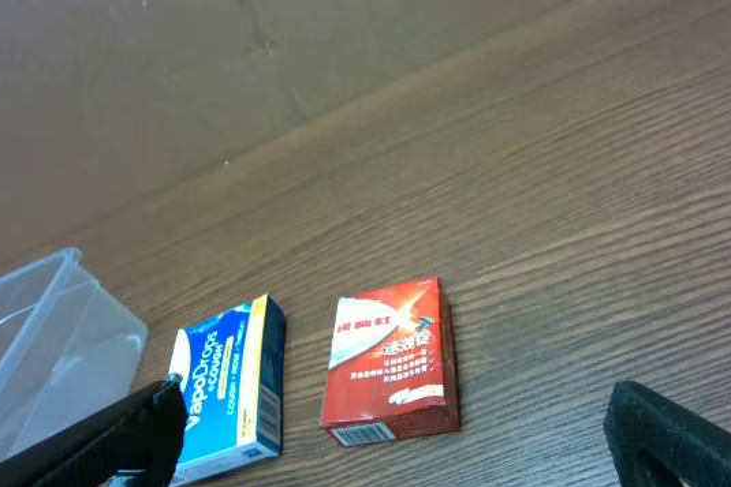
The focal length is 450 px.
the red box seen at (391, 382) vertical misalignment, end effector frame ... down 0.095 meters
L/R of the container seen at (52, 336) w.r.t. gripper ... left
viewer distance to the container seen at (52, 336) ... 0.312 meters
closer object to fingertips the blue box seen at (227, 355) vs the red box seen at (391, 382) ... the red box
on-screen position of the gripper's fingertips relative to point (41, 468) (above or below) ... above
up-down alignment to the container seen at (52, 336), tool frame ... down 0.118 meters
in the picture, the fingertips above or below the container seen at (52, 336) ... below
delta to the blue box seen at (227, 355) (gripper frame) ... left 0.113 meters, down 0.125 meters and forward 0.172 meters
